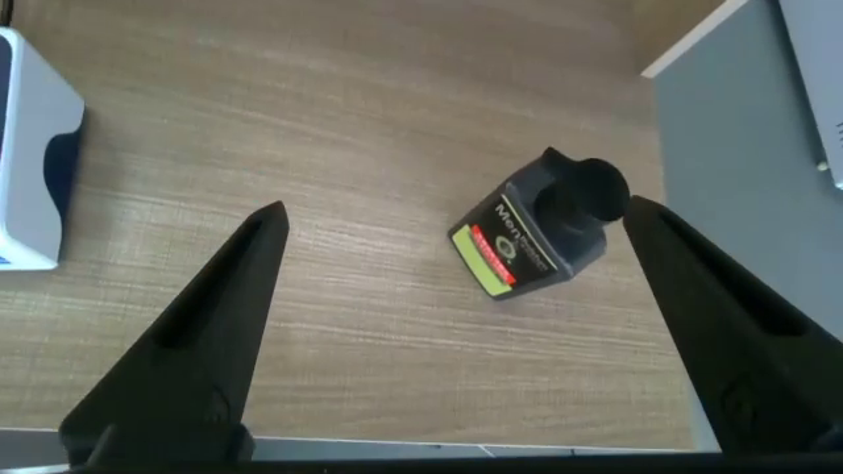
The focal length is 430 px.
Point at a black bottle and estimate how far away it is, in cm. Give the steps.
Location: (528, 237)
Opposite edges: (511, 177), (581, 269)
Apparent size = √((581 − 511)² + (269 − 177)²) = 116 px
Physical size ≈ 6.2 cm
Distance from the camera = focal length × physical size / apparent size = 430 × 6.2 / 116 = 23.0 cm
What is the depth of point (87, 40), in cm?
28.9
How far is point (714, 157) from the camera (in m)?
1.526
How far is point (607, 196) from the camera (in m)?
0.204
